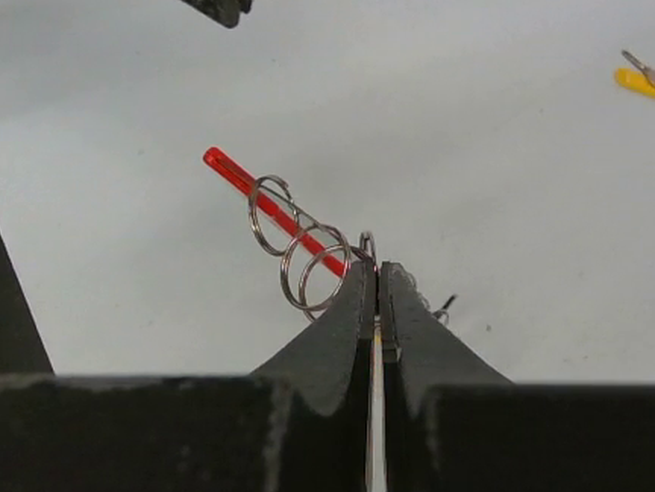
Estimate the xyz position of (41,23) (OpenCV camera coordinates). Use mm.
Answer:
(-209, -163, 441)

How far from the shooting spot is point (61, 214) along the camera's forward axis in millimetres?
389

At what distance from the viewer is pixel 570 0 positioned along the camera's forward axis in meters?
0.525

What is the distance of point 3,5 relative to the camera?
1.455ft

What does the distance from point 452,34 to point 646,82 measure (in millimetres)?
180

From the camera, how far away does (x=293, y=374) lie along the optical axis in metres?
0.082

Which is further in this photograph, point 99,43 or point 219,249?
point 99,43

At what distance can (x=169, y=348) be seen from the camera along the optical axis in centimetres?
36.6

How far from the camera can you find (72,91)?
42.3cm

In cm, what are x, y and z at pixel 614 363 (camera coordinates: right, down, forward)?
(19.6, 8.1, 39.3)

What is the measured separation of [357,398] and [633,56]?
548 millimetres

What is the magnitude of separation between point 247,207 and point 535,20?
1.039 feet

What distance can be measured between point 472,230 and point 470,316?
0.212 feet

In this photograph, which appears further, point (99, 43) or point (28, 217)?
point (99, 43)

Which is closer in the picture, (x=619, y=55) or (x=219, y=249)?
(x=219, y=249)

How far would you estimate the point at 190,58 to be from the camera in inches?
17.58

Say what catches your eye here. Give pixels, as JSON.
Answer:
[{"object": "keyring", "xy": [288, 230]}]

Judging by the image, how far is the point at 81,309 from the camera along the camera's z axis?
36.9 cm
